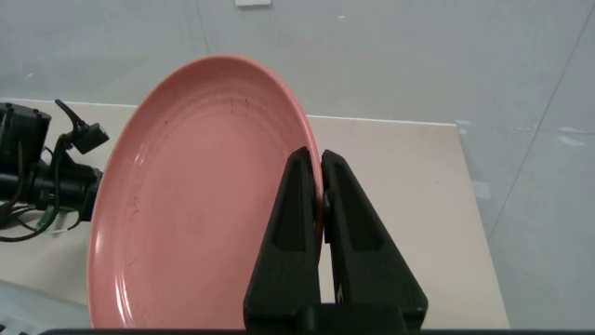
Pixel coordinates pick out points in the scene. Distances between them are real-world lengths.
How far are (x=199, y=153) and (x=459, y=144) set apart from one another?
1.983 ft

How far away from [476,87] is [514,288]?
75.9 centimetres

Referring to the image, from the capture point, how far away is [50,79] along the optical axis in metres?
0.991

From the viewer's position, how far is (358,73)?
0.704m

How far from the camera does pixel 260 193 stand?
0.152 meters

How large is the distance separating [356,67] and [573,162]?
0.553m

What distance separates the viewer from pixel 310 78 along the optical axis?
747 millimetres

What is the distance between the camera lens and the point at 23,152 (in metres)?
0.385

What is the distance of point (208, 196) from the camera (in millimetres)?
172

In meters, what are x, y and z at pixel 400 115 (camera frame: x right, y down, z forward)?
(0.257, -0.126, 0.742)

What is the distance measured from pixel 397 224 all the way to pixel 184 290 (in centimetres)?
37.4

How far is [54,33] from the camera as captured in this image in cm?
86.2

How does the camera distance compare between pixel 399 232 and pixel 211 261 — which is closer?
pixel 211 261

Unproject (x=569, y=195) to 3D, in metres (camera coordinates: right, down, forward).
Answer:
(0.692, 0.071, 0.756)

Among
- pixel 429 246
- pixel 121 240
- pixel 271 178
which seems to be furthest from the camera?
pixel 429 246

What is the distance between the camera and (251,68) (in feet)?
0.501

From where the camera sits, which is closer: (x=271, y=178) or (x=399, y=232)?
(x=271, y=178)

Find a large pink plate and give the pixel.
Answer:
(186,194)
